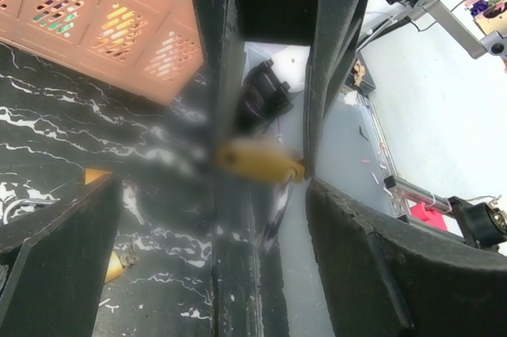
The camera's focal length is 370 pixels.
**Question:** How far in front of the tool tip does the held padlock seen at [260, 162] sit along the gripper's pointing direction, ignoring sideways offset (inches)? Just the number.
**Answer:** 0.3

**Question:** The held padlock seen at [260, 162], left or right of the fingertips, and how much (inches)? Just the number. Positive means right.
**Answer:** +0.8

